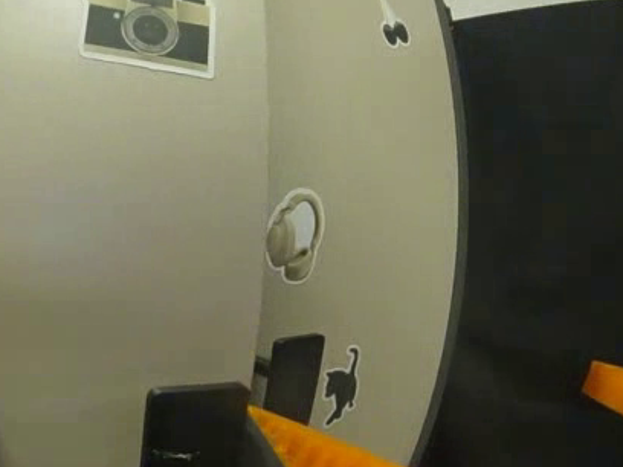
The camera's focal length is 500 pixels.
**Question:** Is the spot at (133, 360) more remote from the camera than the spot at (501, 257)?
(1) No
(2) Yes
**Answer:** (1)

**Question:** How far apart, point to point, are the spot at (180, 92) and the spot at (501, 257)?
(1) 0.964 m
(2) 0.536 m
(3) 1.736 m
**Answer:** (1)

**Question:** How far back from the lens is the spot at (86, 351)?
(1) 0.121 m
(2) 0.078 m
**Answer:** (1)

